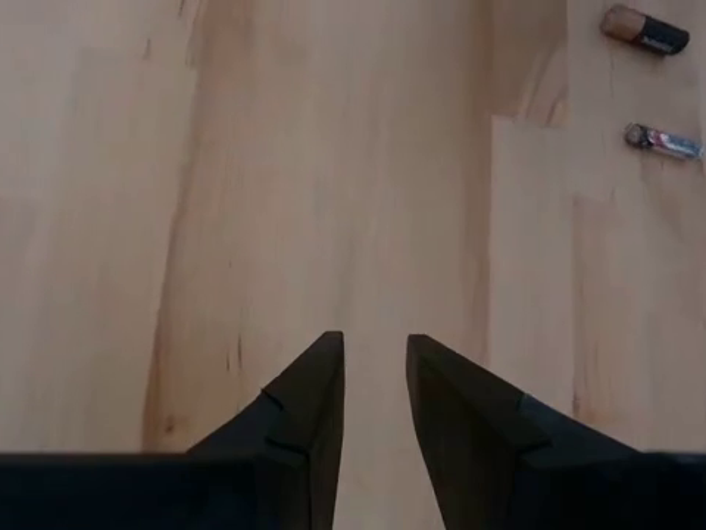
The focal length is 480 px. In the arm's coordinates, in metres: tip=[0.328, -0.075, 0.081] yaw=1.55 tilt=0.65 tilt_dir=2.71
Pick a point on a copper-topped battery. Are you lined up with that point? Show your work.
Copper-topped battery: at (631, 27)
Spot straight below the gripper: (295, 367)
Offset right in the image ~ 0.182 m
Offset up in the image ~ 0.185 m
Image right, in the arm's axes = (cos(yaw), sin(yaw)) = (cos(1.55), sin(1.55)) = (0.021, 1.000)
Image up, in the arm's axes = (-sin(yaw), cos(yaw)) = (-1.000, 0.021)
Move = offset right * image right + offset up * image up = 0.182 * (0.021, 1.000) + 0.185 * (-1.000, 0.021) = (-0.181, 0.186) m
Target = tip + move = (0.328, -0.075) + (-0.181, 0.186) = (0.147, 0.111) m
Distance to move = sqrt((-0.181)**2 + 0.186**2) = 0.260 m
Lined up (within 0.02 m)? 0.260 >= 0.02, so no
